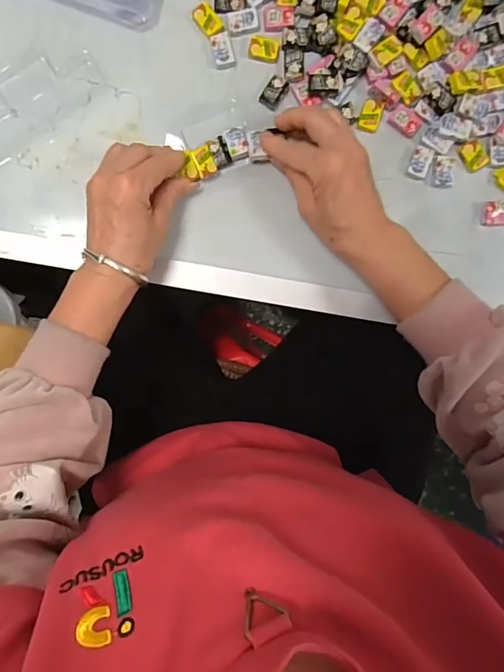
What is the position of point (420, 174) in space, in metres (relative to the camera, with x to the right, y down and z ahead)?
(0.144, -0.144, 0.422)

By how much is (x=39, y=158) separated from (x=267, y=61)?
221 mm

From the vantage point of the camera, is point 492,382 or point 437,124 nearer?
point 492,382

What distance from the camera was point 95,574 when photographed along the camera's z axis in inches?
9.15

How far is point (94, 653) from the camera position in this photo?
0.195 meters

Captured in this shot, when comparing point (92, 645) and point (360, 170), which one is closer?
point (92, 645)

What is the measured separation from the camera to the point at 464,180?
42.8 cm

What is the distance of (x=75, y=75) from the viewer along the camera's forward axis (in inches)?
15.37

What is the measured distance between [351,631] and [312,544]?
0.047m

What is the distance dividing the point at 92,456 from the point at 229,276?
0.645 feet

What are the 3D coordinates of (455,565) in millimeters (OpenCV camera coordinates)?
(99, 116, 242)

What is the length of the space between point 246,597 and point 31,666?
10.1 centimetres

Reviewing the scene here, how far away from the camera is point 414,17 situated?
39.8 cm

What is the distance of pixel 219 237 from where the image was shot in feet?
1.374

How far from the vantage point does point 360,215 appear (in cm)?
36.7

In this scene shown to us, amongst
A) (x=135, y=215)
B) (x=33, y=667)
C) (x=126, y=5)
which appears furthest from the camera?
(x=126, y=5)

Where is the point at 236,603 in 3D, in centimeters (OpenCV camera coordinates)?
(-1.1, 13.2, 22.6)

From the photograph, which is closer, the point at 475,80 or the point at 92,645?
the point at 92,645

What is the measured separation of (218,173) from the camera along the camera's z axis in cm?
40.8

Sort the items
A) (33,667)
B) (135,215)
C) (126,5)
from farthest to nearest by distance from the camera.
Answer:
(126,5)
(135,215)
(33,667)

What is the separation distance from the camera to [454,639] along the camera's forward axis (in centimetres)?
21.3

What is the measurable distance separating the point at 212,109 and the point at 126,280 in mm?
178

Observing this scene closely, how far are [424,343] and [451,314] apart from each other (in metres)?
0.030
